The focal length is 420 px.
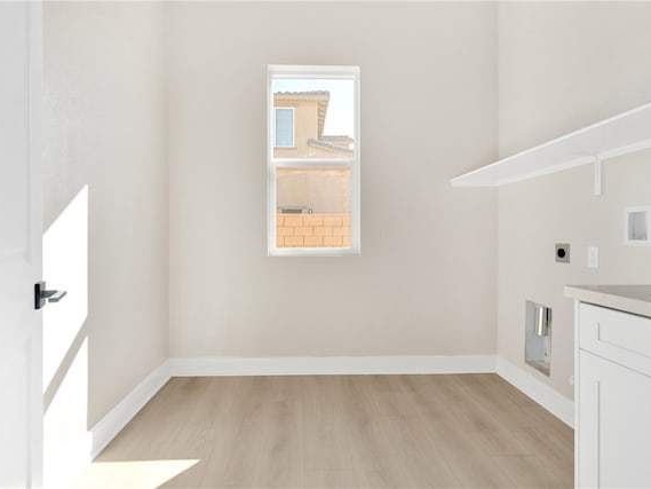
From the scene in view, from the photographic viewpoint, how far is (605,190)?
81.6 inches

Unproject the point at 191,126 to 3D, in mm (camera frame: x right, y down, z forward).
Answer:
(-1003, -881, 3102)

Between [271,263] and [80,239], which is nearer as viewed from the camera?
[80,239]

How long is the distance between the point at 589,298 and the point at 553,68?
176 centimetres

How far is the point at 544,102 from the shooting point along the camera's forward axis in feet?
8.55

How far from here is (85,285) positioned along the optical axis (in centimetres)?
187

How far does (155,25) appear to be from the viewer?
2828 mm

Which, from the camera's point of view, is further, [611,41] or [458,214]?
[458,214]

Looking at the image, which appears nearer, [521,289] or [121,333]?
[121,333]

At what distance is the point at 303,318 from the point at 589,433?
2084 mm

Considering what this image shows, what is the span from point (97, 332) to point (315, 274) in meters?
1.58

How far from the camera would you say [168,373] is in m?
3.07

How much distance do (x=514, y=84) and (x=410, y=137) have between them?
792 millimetres

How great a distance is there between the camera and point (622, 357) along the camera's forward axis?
3.92ft

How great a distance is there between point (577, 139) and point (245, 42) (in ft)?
7.85

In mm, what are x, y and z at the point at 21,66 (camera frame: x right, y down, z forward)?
(-792, -461, 1068)

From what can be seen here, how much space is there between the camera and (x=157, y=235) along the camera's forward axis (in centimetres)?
286

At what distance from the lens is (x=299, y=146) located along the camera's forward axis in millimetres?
3227

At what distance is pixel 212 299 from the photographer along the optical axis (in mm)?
3113

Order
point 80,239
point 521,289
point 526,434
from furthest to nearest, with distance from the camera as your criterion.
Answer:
point 521,289 → point 526,434 → point 80,239

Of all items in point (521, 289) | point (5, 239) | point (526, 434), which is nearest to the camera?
point (5, 239)

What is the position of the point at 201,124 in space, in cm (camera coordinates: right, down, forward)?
(-93, -90, 311)

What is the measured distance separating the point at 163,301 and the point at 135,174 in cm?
97
